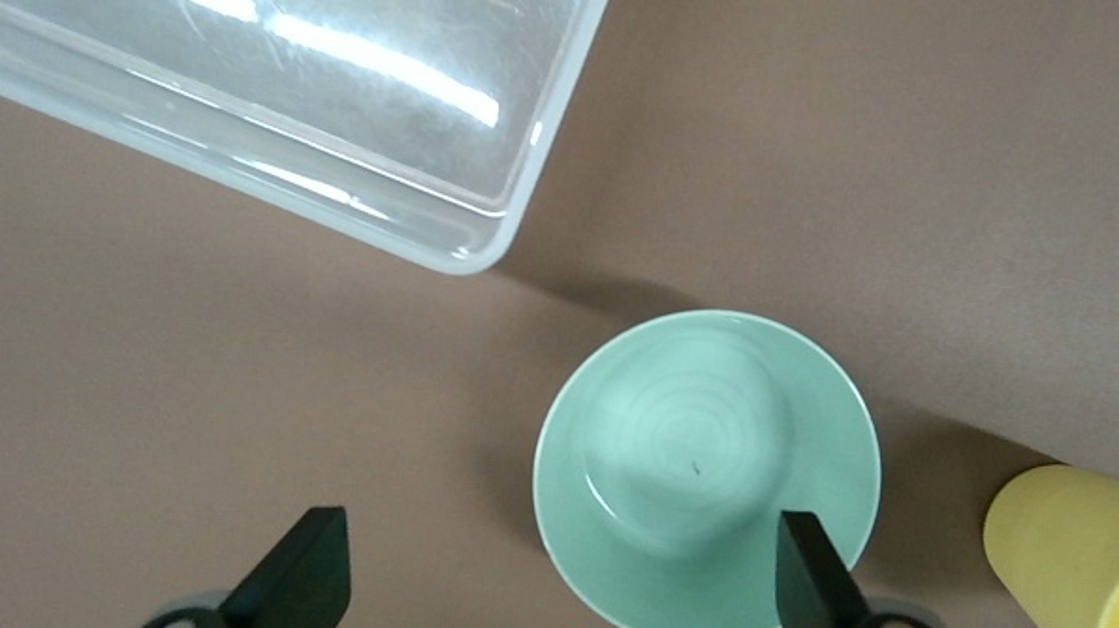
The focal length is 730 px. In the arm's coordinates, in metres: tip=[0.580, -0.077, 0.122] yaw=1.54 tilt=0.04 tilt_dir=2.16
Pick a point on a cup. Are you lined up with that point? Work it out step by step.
Cup: pixel (1103, 574)
Where the gripper would land: (570, 423)
Error right in the image ≈ 0.167 m
Error up in the image ≈ -0.038 m
Image right, in the arm's axes = (cos(yaw), sin(yaw)) = (cos(1.54), sin(1.54)) = (0.031, 1.000)
Image up, in the arm's axes = (-sin(yaw), cos(yaw)) = (-1.000, 0.031)
Move = error right * image right + error up * image up = 0.167 * (0.031, 1.000) + (-0.038) * (-1.000, 0.031) = (0.043, 0.166) m
New position = tip + move = (0.580, -0.077) + (0.043, 0.166) = (0.623, 0.089) m
Distance to move = sqrt(0.043^2 + 0.166^2) = 0.171 m
Lined up (within 0.02 m)? 0.171 >= 0.02, so no
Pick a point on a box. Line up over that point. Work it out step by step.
Box: pixel (339, 27)
Where the gripper would land: (570, 423)
Error right in the image ≈ -0.085 m
Error up in the image ≈ 0.151 m
Image right, in the arm's axes = (cos(yaw), sin(yaw)) = (cos(1.54), sin(1.54)) = (0.031, 1.000)
Image up, in the arm's axes = (-sin(yaw), cos(yaw)) = (-1.000, 0.031)
Move = error right * image right + error up * image up = -0.085 * (0.031, 1.000) + 0.151 * (-1.000, 0.031) = (-0.154, -0.080) m
New position = tip + move = (0.580, -0.077) + (-0.154, -0.080) = (0.426, -0.157) m
Distance to move = sqrt((-0.154)^2 + (-0.080)^2) = 0.174 m
Lined up before the move (within 0.02 m)? 0.174 >= 0.02, so no
